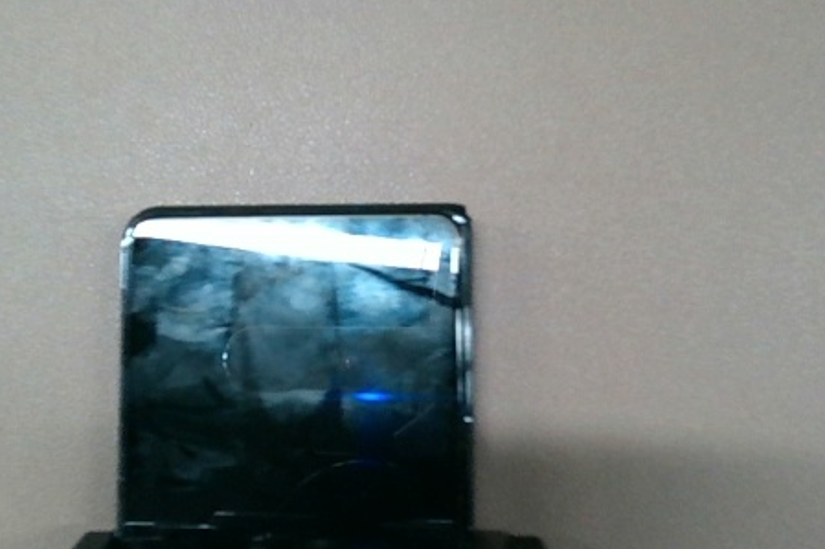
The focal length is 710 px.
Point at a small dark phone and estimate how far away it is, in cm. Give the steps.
Position in the image: (296, 498)
Endpoints: (122, 471), (471, 471)
Size in pixels = 471 - 122 = 349 px
Physical size ~ 6.9 cm
Distance = focal length * physical size / size in pixels = 710 * 6.9 / 349 = 14.0 cm
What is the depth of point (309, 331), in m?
0.142
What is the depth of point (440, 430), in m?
0.140
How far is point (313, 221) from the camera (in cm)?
14.4
